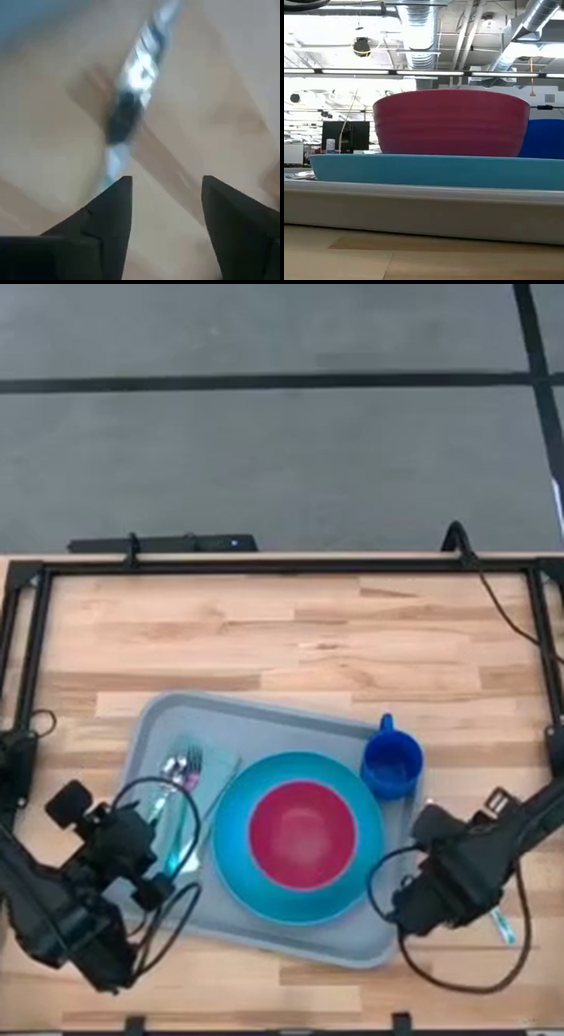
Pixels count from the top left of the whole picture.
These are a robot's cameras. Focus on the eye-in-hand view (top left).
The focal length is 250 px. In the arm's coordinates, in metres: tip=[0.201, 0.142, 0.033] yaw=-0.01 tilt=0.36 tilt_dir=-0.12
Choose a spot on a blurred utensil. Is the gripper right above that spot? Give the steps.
Blurred utensil: at (131, 85)
Going straight down, the gripper lands at: (131, 142)
Offset right in the picture ≈ 0.001 m
Offset up in the picture ≈ 0.033 m
Picture right, in the arm's axes = (cos(yaw), sin(yaw)) = (cos(-0.01), sin(-0.01)) = (1.000, -0.010)
Picture up, in the arm's axes = (-sin(yaw), cos(yaw)) = (0.010, 1.000)
Move = offset right · picture right + offset up · picture up = 0.001 · (1.000, -0.010) + 0.033 · (0.010, 1.000) = (0.001, 0.033) m
New position = tip + move = (0.201, 0.142) + (0.001, 0.033) = (0.202, 0.175) m
Distance to move = √(0.001² + 0.033²) = 0.033 m
Lined up (within 0.02 m)? 0.033 ≥ 0.02, so no
